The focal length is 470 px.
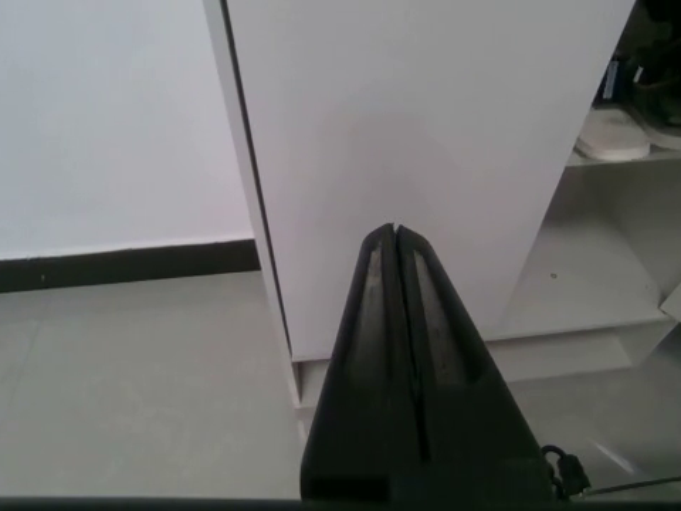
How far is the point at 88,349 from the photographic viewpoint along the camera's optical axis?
60.7cm

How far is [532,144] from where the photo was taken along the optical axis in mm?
296

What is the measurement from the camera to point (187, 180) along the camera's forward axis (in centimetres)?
56.7

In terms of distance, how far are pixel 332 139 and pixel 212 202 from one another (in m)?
0.35

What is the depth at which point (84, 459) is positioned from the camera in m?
0.53

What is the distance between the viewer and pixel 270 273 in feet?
1.16

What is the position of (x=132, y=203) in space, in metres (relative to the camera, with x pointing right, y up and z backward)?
(-0.257, 0.064, -0.582)

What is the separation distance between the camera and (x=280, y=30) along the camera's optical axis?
8.88 inches

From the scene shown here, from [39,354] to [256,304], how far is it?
0.28 metres

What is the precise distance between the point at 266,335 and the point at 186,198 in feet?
0.66

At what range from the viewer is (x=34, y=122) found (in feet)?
1.65

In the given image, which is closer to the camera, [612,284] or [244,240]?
[612,284]

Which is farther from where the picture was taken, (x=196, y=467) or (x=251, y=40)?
(x=196, y=467)

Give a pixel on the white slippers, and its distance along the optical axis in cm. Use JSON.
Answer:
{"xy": [623, 139], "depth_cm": 36.4}

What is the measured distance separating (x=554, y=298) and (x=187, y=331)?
456mm

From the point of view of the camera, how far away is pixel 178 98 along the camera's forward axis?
49.6 cm

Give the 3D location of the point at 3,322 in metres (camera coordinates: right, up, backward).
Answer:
(-0.453, -0.091, -0.633)

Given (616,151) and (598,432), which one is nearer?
(616,151)
